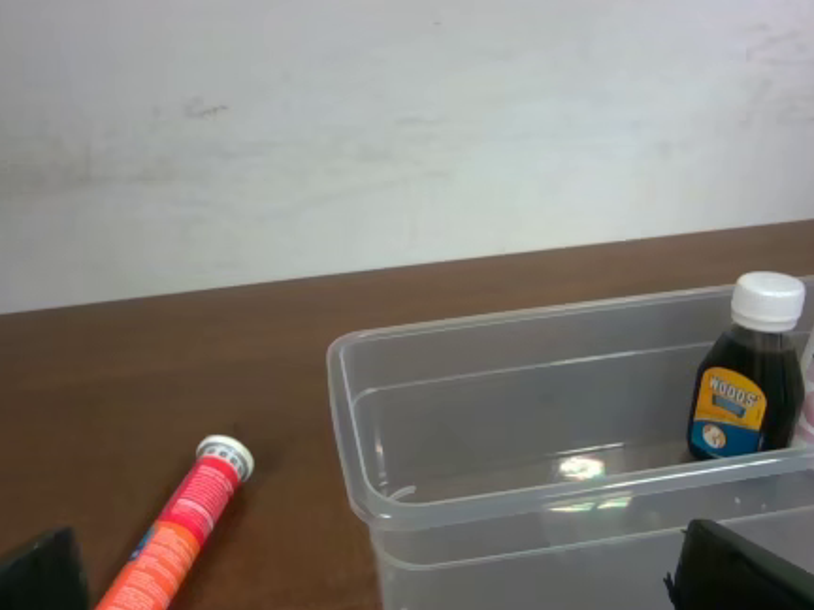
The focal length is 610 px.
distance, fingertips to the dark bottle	0.293 m
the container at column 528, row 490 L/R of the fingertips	right
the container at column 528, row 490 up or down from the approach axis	down
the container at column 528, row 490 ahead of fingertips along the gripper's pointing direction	0.098 m
